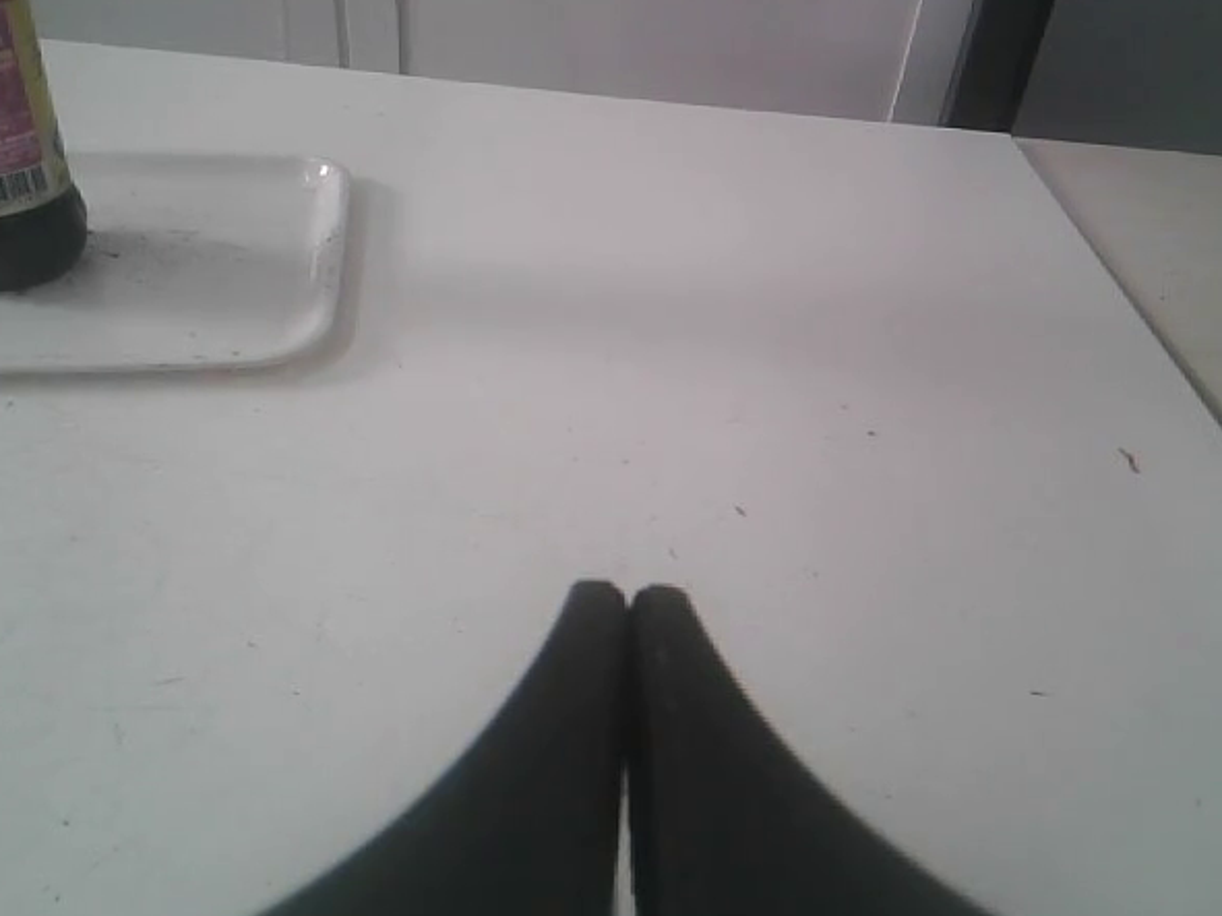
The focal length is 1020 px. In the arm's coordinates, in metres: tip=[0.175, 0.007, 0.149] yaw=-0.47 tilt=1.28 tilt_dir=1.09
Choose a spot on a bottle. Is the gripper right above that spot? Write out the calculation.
Bottle: at (25, 205)
Where the gripper would land: below the image
Error right in the image ≈ -0.235 m
Error up in the image ≈ 0.300 m
Image right, in the arm's axes = (cos(yaw), sin(yaw)) = (cos(-0.47), sin(-0.47)) = (0.892, -0.453)
Image up, in the arm's axes = (-sin(yaw), cos(yaw)) = (0.453, 0.892)
Move = error right * image right + error up * image up = -0.235 * (0.892, -0.453) + 0.300 * (0.453, 0.892) = (-0.074, 0.374) m
Target = tip + move = (0.175, 0.007) + (-0.074, 0.374) = (0.101, 0.381) m
Length of the move = sqrt((-0.074)^2 + 0.374^2) = 0.381 m
Lined up (within 0.02 m)? 0.381 >= 0.02, so no
